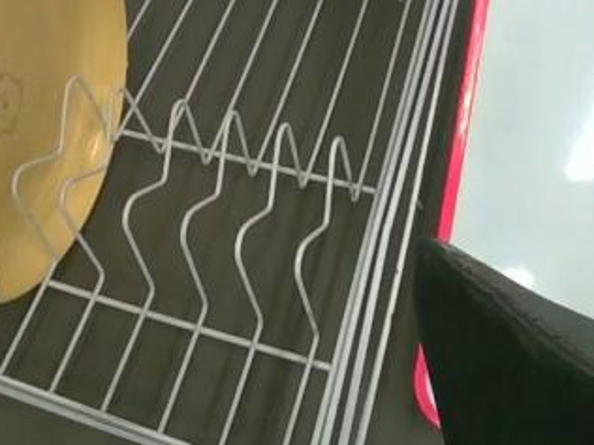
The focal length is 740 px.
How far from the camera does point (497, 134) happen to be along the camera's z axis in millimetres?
347

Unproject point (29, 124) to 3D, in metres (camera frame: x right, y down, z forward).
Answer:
(-0.145, -0.053, 0.381)

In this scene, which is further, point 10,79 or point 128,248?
point 128,248

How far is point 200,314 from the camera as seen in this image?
0.41 meters

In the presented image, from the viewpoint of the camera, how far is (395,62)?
51.0 cm

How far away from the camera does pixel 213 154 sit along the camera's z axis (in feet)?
1.50

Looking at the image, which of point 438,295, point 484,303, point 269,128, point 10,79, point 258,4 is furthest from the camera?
point 258,4

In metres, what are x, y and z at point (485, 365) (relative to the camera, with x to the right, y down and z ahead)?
(0.028, 0.021, 0.116)

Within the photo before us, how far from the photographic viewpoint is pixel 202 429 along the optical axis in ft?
1.25

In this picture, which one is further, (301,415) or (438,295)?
(301,415)

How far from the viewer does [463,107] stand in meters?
0.35

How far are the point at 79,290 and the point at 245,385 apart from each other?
0.361 feet

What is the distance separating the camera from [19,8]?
1.139 feet

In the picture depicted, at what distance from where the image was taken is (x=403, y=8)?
536mm

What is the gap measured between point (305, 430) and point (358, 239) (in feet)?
0.38

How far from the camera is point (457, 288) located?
0.13 meters

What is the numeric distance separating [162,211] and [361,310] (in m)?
0.13

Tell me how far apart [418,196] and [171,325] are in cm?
16.5

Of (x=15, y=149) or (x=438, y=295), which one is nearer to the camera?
(x=438, y=295)

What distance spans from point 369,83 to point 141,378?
0.24 metres

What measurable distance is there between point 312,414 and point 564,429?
0.30m

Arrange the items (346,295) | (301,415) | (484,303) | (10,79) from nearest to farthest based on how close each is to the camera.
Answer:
(484,303), (10,79), (301,415), (346,295)

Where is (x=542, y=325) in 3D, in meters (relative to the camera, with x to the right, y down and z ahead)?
(0.032, 0.013, 0.103)
